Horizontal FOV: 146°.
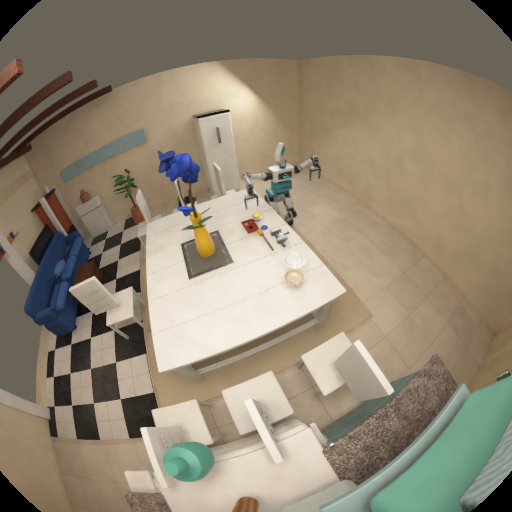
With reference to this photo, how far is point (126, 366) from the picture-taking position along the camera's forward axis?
1.860 metres

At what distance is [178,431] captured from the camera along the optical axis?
3.381 ft

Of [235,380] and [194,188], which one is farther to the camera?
[194,188]

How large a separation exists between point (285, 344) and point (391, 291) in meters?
1.627

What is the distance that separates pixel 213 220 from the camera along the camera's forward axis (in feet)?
7.999

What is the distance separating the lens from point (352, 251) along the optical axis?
112.57 inches

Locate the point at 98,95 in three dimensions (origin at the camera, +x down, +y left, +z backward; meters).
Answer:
(-2.653, 2.603, -1.817)

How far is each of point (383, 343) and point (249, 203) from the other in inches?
96.08

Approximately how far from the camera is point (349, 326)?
2.052 m

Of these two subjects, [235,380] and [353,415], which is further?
[235,380]

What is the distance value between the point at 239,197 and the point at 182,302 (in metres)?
1.711

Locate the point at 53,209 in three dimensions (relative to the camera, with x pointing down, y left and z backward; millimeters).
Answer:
(-1014, 4415, -2713)

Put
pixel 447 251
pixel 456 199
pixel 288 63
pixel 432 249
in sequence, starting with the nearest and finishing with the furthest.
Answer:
pixel 456 199 < pixel 447 251 < pixel 432 249 < pixel 288 63

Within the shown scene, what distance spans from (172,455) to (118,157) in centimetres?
476.0

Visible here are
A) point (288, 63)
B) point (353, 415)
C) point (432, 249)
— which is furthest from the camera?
point (288, 63)

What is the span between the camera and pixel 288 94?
372.5 cm

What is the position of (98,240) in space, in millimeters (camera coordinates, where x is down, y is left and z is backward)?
(-367, 3728, -3745)

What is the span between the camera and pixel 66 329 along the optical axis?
202.1 centimetres

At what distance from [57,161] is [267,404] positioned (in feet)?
18.077

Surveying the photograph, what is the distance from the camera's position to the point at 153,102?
2.816m

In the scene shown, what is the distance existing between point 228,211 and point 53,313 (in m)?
3.056

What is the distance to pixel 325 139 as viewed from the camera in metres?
3.909

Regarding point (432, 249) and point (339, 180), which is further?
point (339, 180)
